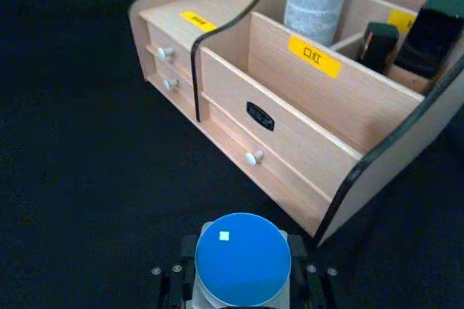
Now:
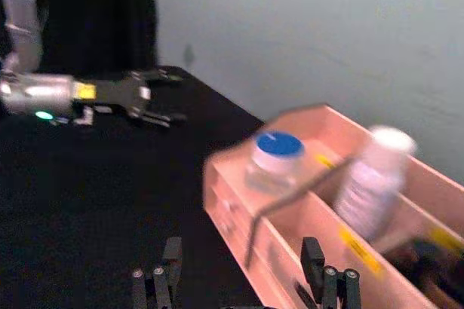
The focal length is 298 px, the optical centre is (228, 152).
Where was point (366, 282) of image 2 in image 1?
[324, 90]
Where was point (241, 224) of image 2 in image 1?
[183, 72]
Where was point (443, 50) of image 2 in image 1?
out of view
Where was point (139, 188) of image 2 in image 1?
[64, 71]
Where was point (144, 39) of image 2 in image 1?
out of view
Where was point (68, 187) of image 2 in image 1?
out of view
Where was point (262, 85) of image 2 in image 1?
out of view
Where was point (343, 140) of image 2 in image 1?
out of view
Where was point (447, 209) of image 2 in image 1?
[403, 4]
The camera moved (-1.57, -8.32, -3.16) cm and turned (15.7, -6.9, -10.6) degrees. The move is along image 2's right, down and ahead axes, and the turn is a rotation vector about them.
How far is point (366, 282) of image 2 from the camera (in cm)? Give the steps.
Same point in image 1: (324, 90)
Lens distortion: small
Without the rotation = (324, 90) rotated by (-15.7, 6.9, 10.6) degrees = (367, 194)
Shift in y = 194 - 282 = -88 px
Pixels from centre = 194 - 152 = 42 px
Depth = (focal length × move down - pixels from centre × move ahead) / shift = (298 × (-8.32) - 42 × (-3.16)) / (-88) = (-2479.36 - (-132.72)) / (-88) = -2346.64 / (-88) = 26.7 cm
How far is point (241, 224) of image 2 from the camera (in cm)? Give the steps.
Same point in image 1: (183, 72)
Lens distortion: small
Without the rotation = (183, 72) rotated by (-15.7, 6.9, 10.6) degrees = (228, 152)
Shift in y = 152 - 224 = -72 px
Pixels from centre = 152 - 152 = 0 px
Depth = (focal length × move down - pixels from centre × move ahead) / shift = (298 × (-8.32) - 0 × (-3.16)) / (-72) = (-2479.36 - 0) / (-72) = -2479.36 / (-72) = 34.4 cm
